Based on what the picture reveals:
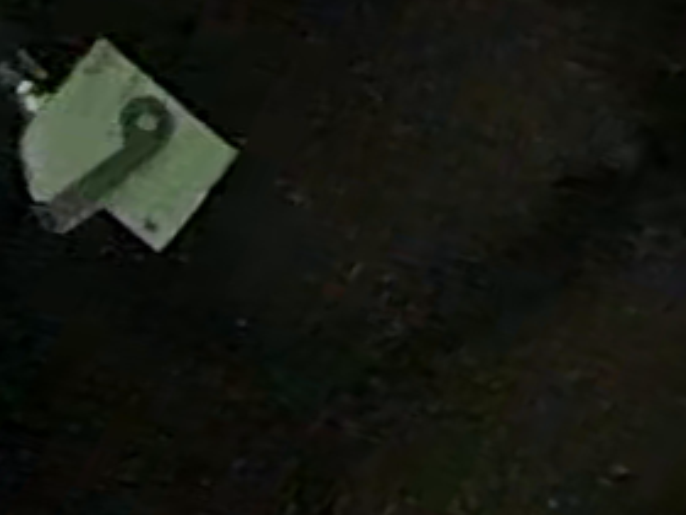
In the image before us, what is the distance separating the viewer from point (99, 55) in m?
0.425

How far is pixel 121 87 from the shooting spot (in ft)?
1.402

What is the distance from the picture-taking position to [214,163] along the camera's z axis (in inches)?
17.23

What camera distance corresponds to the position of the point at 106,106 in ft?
1.404

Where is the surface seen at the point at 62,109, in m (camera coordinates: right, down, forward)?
(-0.071, -0.038, 0.424)

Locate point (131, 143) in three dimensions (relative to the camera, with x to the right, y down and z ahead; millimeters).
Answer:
(-55, -29, 430)

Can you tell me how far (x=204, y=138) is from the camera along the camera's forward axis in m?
0.434

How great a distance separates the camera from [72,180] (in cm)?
42.8

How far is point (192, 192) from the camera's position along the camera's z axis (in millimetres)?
437

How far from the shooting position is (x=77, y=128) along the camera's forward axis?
0.427 metres

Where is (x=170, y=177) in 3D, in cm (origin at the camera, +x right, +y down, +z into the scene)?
(-4.5, -2.1, 43.3)

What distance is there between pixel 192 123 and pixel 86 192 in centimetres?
3.2

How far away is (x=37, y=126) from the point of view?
0.423m
